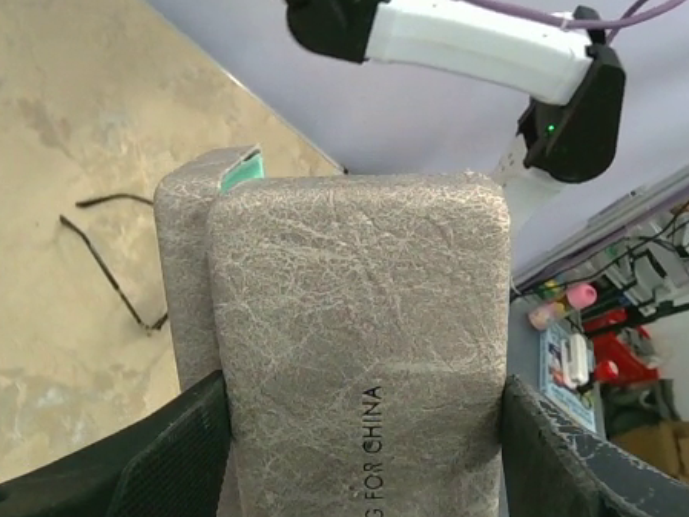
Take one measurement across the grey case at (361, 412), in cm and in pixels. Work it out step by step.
Real span ≈ 6.0 cm
Edge pixels: (232, 412), (497, 412)
Span in pixels = 497 - 232 = 265 px
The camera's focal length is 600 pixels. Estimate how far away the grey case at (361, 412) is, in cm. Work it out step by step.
Depth = focal length * real span / span in pixels = 600 * 6.0 / 265 = 13.6 cm
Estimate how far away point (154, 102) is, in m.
0.716
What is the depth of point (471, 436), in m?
0.137
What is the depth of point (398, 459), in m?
0.139
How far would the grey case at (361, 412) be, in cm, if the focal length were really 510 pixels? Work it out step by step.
Depth = focal length * real span / span in pixels = 510 * 6.0 / 265 = 11.5 cm
